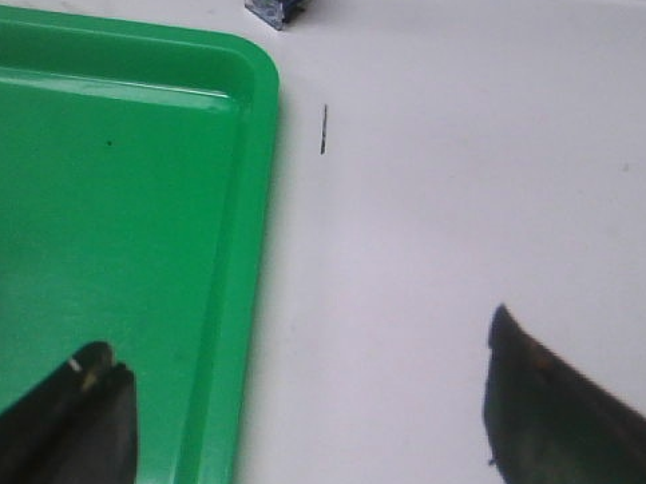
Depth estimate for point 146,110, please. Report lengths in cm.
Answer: 38.8 centimeters
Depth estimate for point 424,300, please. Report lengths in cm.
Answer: 35.5 centimeters
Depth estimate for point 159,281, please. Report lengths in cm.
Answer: 33.8 centimeters
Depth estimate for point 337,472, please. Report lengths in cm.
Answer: 30.8 centimeters
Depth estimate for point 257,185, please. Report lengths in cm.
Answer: 34.5 centimeters
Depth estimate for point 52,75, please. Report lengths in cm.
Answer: 38.9 centimeters
